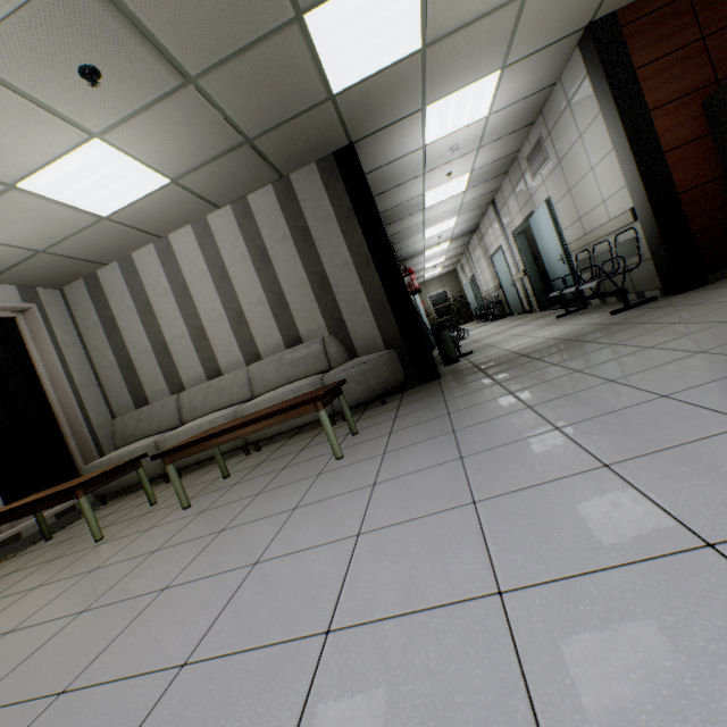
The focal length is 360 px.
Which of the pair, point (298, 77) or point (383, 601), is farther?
point (298, 77)

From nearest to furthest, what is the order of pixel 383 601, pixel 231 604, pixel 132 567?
pixel 383 601, pixel 231 604, pixel 132 567

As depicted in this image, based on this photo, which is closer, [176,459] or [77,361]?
[176,459]

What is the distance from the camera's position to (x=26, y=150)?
3.05 metres

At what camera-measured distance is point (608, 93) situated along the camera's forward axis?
4.25m

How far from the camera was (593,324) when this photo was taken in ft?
14.8

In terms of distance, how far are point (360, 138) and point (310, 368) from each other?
3.07m

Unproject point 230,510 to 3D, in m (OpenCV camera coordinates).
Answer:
(-0.94, 1.04, 2.56)

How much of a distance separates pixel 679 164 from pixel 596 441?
457cm

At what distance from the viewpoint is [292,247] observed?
16.5ft

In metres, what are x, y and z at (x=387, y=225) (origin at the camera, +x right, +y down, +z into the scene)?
(0.58, -3.30, 8.70)

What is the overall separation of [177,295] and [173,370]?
1.13 meters

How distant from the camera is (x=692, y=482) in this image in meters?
1.09

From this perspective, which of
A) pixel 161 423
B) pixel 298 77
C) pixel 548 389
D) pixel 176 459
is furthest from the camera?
pixel 161 423

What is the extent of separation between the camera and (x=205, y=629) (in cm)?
128

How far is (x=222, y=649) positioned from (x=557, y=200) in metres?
7.60

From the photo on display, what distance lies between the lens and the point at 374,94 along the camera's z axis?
3988mm

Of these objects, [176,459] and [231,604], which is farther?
[176,459]

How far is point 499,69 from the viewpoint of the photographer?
4.41 metres

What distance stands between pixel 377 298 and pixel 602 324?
2.72 m

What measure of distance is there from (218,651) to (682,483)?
4.98ft

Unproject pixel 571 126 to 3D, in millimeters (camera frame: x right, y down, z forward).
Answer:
(2999, -3408, 5230)

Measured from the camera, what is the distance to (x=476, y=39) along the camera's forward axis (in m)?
3.74
